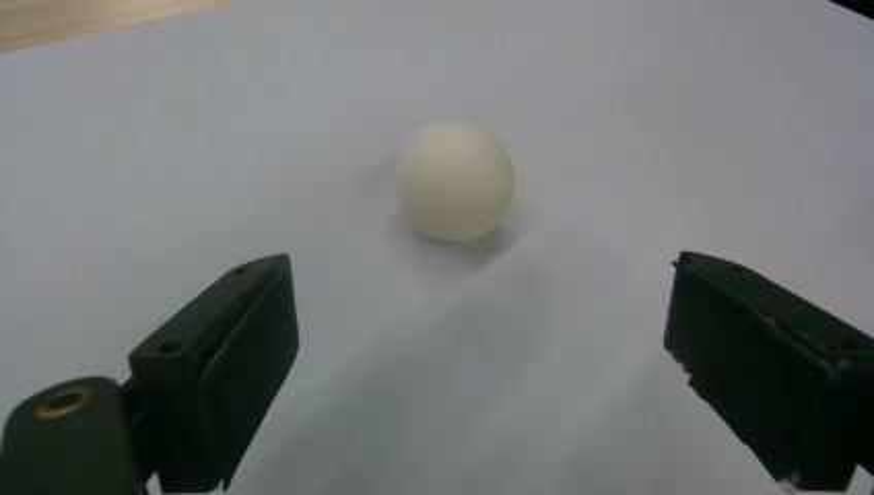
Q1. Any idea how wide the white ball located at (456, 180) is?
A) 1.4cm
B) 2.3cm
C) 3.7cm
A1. C

